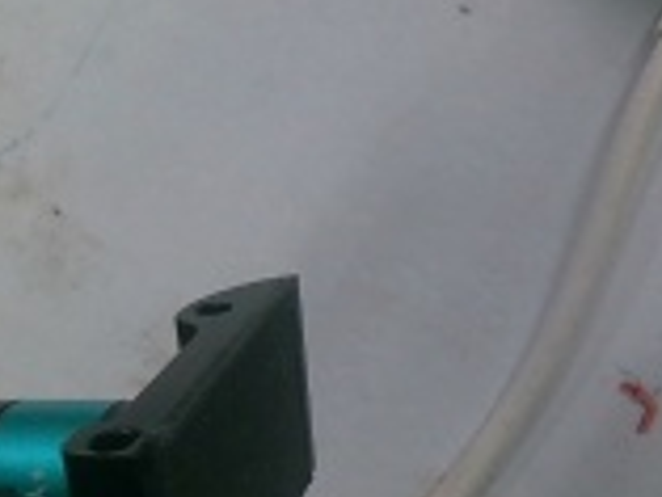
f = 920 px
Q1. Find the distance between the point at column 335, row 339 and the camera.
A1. 20.0 centimeters.

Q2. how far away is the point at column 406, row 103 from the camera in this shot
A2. 20.3 centimeters.

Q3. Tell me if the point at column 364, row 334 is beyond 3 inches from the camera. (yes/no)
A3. Yes.

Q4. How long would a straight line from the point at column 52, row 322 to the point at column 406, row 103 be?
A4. 9.5 centimeters.

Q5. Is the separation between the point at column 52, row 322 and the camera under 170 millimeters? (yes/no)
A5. No.

